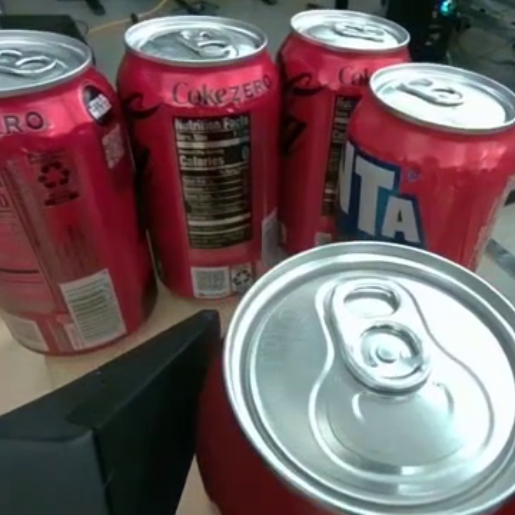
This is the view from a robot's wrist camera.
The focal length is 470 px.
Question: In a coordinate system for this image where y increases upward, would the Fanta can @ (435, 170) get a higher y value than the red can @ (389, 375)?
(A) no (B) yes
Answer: B

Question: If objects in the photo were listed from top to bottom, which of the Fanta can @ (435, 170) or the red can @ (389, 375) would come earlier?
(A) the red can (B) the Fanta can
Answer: B

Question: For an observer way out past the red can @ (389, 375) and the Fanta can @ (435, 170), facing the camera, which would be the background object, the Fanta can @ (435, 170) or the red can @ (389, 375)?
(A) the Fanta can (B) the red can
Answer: B

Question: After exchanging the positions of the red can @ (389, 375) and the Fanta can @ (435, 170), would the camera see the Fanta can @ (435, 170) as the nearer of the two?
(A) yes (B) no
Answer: A

